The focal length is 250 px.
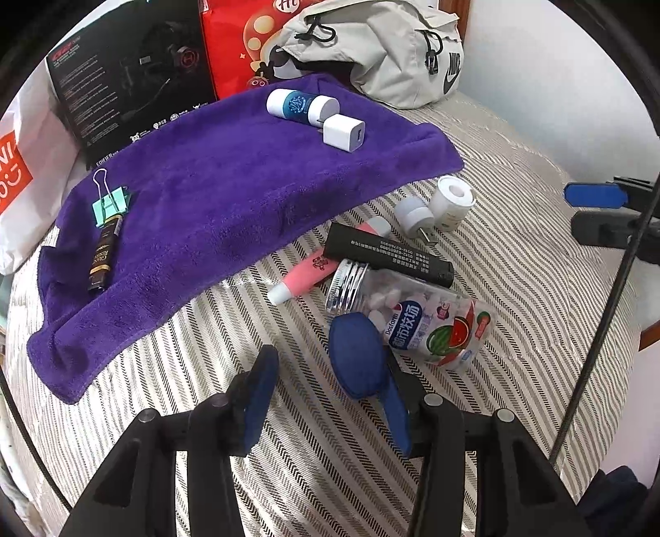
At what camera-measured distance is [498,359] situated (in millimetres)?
124

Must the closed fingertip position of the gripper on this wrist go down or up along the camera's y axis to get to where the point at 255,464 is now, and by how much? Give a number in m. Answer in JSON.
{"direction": "down", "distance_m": 0.054}

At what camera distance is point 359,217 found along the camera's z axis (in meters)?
0.171

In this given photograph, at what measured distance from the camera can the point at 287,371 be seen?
0.409 feet

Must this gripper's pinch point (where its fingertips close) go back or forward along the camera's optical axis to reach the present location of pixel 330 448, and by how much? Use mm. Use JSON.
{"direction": "back", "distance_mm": 25}

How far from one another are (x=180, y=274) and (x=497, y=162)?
13.19 inches

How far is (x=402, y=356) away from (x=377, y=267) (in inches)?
1.94

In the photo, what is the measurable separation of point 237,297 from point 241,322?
0.65 inches

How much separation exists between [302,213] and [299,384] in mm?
98

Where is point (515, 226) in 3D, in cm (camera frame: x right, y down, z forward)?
(16.8, -5.4, 17.5)

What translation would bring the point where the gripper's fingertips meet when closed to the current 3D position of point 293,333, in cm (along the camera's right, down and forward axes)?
(-1.7, -1.0, 0.4)

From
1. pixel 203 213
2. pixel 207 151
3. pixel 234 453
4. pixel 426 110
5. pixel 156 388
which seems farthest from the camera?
pixel 426 110

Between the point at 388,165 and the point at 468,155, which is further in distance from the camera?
the point at 468,155

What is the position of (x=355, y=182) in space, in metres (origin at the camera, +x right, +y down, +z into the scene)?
(0.019, -0.068, 0.155)

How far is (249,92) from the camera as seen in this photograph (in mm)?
224

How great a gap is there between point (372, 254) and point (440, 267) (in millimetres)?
44

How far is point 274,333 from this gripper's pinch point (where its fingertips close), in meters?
0.030

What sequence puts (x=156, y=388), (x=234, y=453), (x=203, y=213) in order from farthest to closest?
(x=203, y=213) → (x=156, y=388) → (x=234, y=453)

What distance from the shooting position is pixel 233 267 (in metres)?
0.145

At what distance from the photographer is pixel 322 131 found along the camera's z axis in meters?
0.215

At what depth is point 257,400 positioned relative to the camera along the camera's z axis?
8.3 cm

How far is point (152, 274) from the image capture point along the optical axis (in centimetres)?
11.3

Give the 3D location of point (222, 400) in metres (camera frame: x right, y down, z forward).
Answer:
(-0.035, 0.039, 0.075)

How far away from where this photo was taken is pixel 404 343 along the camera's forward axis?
0.356ft

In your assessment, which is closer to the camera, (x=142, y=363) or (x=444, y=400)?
(x=444, y=400)

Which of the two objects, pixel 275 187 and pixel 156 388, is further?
pixel 275 187

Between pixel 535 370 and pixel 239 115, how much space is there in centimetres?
36.7
